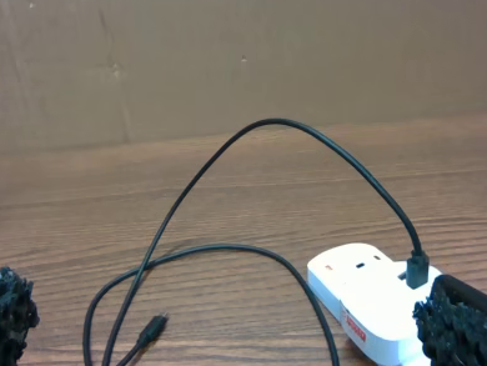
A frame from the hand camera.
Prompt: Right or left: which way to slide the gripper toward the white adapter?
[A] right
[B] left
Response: [A]

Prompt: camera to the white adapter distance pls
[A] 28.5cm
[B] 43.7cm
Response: [A]

